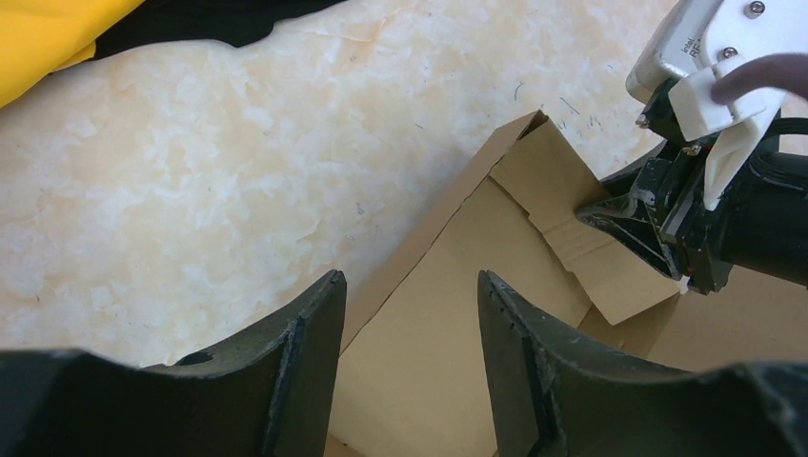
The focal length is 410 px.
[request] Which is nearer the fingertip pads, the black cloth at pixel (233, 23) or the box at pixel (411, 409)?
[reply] The box.
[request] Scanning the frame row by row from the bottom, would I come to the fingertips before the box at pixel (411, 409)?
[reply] No.
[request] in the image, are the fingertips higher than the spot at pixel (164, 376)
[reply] Yes.
